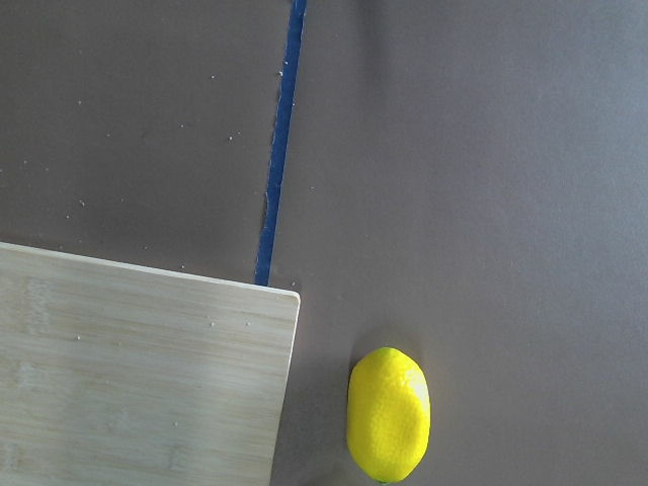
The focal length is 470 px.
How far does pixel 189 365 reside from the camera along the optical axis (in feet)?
1.058

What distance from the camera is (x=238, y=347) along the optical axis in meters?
0.324

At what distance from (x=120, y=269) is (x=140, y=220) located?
0.037m

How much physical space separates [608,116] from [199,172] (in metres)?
0.294

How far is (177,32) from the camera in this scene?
324 mm

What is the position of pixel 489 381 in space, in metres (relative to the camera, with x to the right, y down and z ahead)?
(0.120, 0.102, 0.342)

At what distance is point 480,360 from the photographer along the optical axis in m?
0.341

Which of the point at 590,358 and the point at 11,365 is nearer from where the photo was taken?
the point at 11,365

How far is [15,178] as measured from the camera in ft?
1.066

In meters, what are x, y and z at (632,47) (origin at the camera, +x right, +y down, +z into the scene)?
(0.220, -0.140, 0.334)

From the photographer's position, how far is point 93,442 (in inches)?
12.71

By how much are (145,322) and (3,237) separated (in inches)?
4.63

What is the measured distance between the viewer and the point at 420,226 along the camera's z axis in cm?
33.5

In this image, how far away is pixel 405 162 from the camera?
0.332 meters

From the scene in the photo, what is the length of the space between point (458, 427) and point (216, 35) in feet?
1.078

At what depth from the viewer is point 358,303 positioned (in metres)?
0.336

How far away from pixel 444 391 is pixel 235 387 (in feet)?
0.494

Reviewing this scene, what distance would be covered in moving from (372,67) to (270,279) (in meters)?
0.166

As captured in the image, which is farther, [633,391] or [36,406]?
[633,391]

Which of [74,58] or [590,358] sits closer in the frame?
[74,58]

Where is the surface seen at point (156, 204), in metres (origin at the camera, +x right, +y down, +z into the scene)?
(-0.119, -0.026, 0.329)
